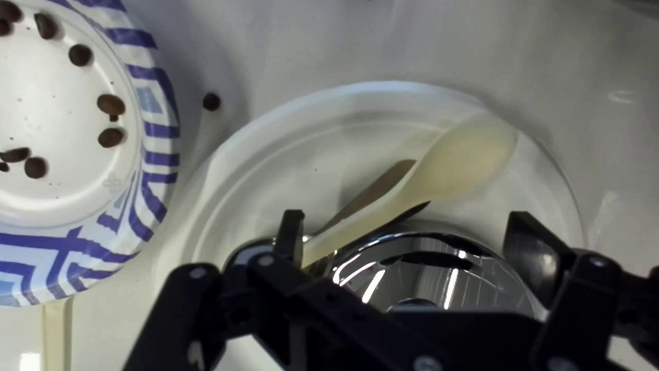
I need the depth offset of the point at 104,346 relative to the point at 512,44, please.
A: 2.9 centimetres
B: 26.5 centimetres
C: 6.0 centimetres
D: 12.7 centimetres
A
What's the distance between the point at 565,195 and the point at 540,265?
A: 7.4 centimetres
B: 2.5 centimetres
C: 4.3 centimetres
D: 12.6 centimetres
A
For this image, determine the depth of the point at 381,192.
A: 77.0 centimetres
B: 18.4 centimetres
C: 37.7 centimetres
B
whats closer to the camera the point at 540,265 or the point at 390,324
A: the point at 390,324
B: the point at 540,265
A
depth from camera for the point at 565,195
A: 4.8 centimetres
B: 7.6 centimetres
C: 12.0 centimetres
D: 18.9 centimetres
D
What's the range from the camera to the point at 118,103?
A: 33.4 centimetres
B: 16.8 centimetres
B
What's the as-the-crow-flies distance from the point at 118,103 to the point at 381,192?
A: 12.6 centimetres
B: 52.4 centimetres
C: 6.2 centimetres
D: 25.7 centimetres
A
